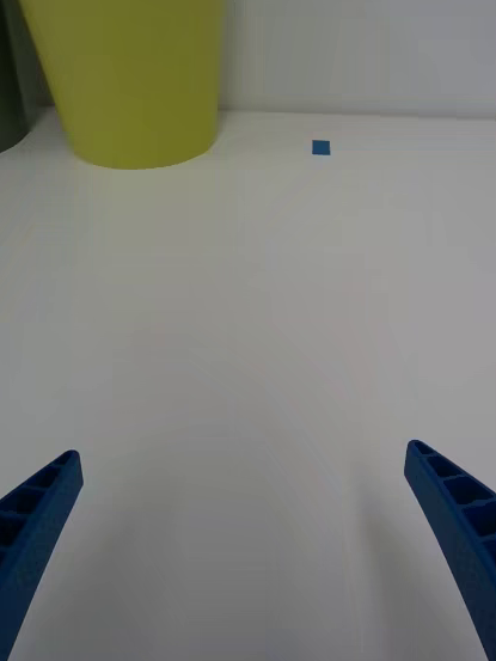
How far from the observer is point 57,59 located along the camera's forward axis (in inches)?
15.27

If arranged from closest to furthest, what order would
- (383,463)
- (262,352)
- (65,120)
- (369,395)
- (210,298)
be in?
(383,463) < (369,395) < (262,352) < (210,298) < (65,120)

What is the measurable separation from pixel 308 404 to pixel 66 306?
6.63 inches

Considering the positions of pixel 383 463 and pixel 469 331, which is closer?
pixel 383 463

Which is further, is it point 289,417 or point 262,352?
point 262,352

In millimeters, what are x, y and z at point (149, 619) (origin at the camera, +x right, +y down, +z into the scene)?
(-36, 108, 174)

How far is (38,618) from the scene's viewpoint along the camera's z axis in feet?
0.567

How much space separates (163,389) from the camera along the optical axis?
0.835 feet

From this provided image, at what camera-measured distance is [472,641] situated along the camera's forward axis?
0.171 metres

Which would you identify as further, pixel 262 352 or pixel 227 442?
pixel 262 352

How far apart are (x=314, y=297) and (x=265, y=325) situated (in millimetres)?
44

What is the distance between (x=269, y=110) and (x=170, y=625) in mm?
555

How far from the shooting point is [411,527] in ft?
0.661

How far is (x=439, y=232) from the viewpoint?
376mm

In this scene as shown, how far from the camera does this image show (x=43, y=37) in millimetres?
381

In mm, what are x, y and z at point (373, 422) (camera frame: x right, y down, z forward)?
(64, 47, 241)

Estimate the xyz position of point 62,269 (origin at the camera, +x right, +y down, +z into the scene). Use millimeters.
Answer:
(-132, -43, 331)

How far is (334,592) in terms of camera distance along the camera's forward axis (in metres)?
0.182

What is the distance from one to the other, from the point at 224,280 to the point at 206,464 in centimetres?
14.2

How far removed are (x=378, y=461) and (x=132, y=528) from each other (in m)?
0.116

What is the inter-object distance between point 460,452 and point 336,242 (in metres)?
0.189

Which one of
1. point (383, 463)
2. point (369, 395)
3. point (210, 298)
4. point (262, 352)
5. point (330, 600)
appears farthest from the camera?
point (210, 298)

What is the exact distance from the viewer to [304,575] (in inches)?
7.33
